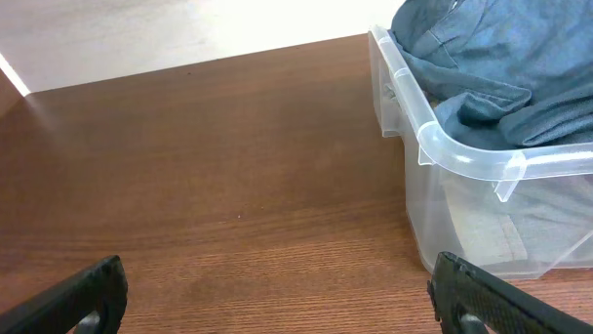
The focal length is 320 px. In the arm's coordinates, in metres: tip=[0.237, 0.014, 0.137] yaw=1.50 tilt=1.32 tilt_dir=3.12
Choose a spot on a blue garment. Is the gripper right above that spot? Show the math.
Blue garment: at (487, 62)
Going straight down, the gripper lands: below the image
Offset right in the image ≈ 0.142 m
Offset up in the image ≈ 0.164 m
Image right, in the arm's axes = (cos(yaw), sin(yaw)) = (cos(1.50), sin(1.50)) = (0.071, 0.997)
Image up, in the arm's axes = (-sin(yaw), cos(yaw)) = (-0.997, 0.071)
Move = offset right × image right + offset up × image up = 0.142 × (0.071, 0.997) + 0.164 × (-0.997, 0.071) = (-0.153, 0.153) m
Target = tip + move = (0.237, 0.014) + (-0.153, 0.153) = (0.084, 0.167) m
Distance to move = √((-0.153)² + 0.153²) = 0.216 m
Lined up (within 0.02 m)? 0.216 ≥ 0.02, so no
